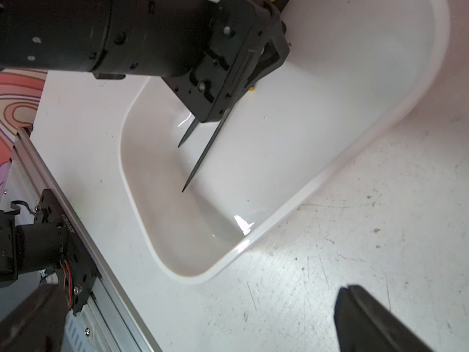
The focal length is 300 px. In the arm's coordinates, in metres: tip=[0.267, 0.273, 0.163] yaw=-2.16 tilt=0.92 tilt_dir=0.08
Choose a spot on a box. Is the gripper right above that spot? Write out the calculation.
Box: at (439, 19)
Spot straight below the gripper: (343, 247)
Error right in the image ≈ 0.070 m
Error up in the image ≈ 0.106 m
Image right, in the arm's axes = (cos(yaw), sin(yaw)) = (cos(-2.16), sin(-2.16)) = (-0.556, -0.831)
Image up, in the arm's axes = (-sin(yaw), cos(yaw)) = (0.831, -0.556)
Move = error right · image right + error up · image up = 0.070 · (-0.556, -0.831) + 0.106 · (0.831, -0.556) = (0.049, -0.117) m
New position = tip + move = (0.267, 0.273) + (0.049, -0.117) = (0.316, 0.156) m
Distance to move = √(0.049² + (-0.117)²) = 0.127 m
Lined up (within 0.02 m)? 0.127 ≥ 0.02, so no
